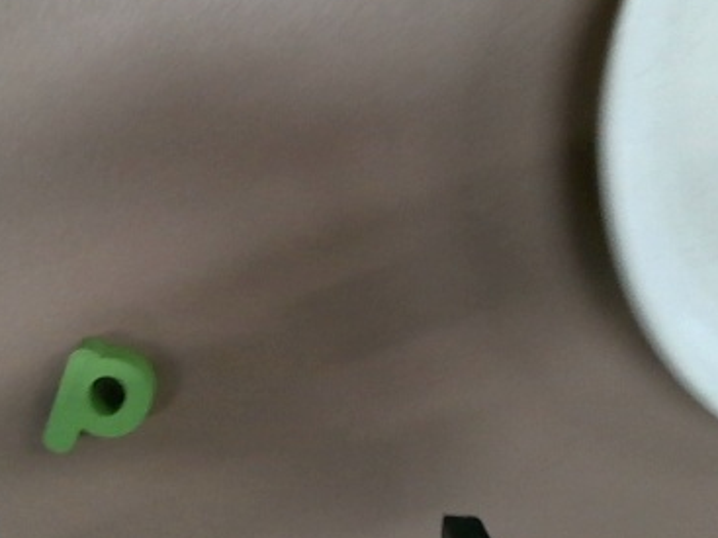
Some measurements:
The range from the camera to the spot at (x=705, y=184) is 8 inches.
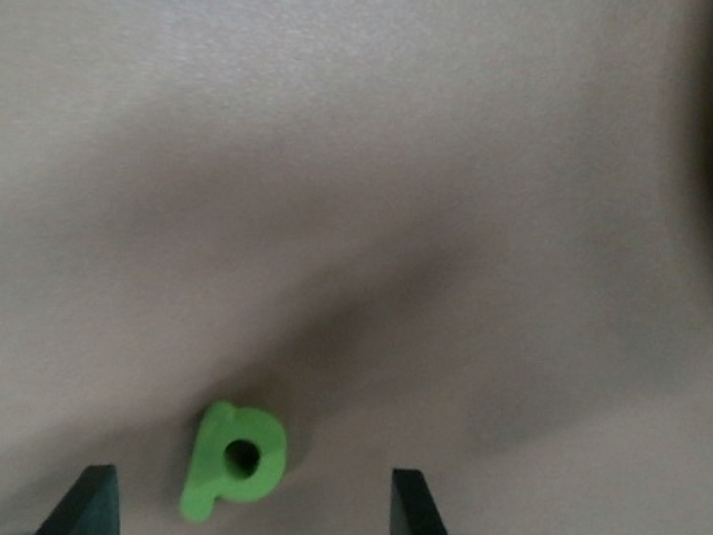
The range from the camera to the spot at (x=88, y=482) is 5 inches.
